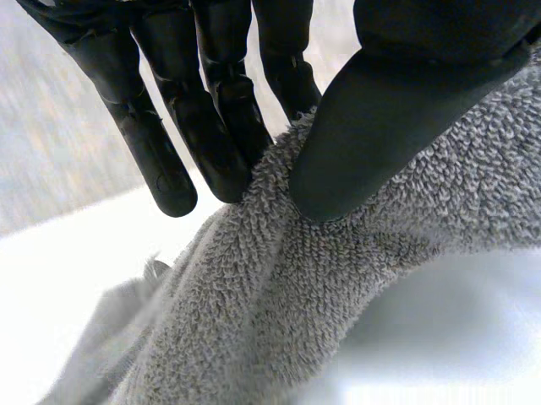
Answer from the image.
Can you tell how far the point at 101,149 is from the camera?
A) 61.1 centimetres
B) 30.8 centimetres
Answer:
A
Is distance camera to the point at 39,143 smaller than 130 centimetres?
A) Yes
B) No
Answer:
A
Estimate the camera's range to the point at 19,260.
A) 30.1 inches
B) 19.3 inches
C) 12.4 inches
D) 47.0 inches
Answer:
B
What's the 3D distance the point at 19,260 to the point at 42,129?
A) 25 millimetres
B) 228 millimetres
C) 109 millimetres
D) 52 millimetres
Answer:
B
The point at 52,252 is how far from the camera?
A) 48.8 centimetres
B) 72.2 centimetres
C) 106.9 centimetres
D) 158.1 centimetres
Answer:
A
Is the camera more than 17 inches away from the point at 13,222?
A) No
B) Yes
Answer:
B
